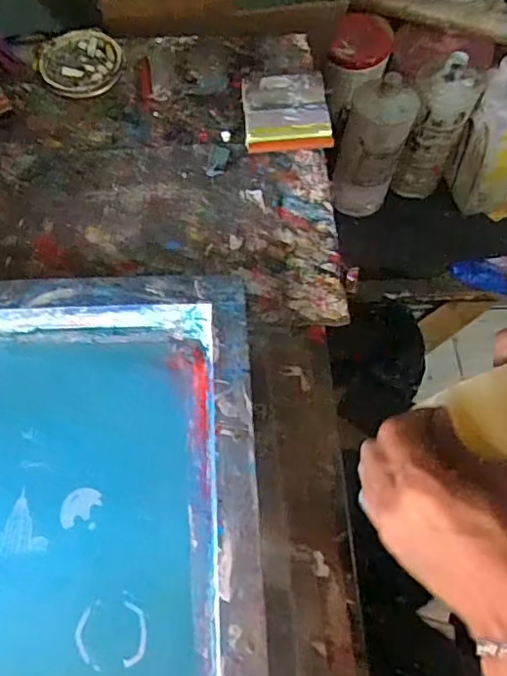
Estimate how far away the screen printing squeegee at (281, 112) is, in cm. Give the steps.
Edges: (243, 113), (329, 113)
Real span ≈ 9.3 cm
Span in pixels = 329 - 243 = 86 px
Focal length ≈ 580 px
Depth = focal length × real span / span in pixels = 580 × 9.3 / 86 = 62.7 cm
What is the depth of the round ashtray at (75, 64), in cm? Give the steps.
Edges: (36, 63), (123, 63)
Real span ≈ 10.5 cm
Span in pixels = 123 - 36 = 87 px
Depth = focal length × real span / span in pixels = 580 × 10.5 / 87 = 70.0 cm
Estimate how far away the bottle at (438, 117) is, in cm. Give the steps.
Edges: (466, 53), (402, 197)
Real span ≈ 22.1 cm
Span in pixels = √((466 - 402)² + (197 - 53)²) = 158 px
Depth = focal length × real span / span in pixels = 580 × 22.1 / 158 = 81.1 cm
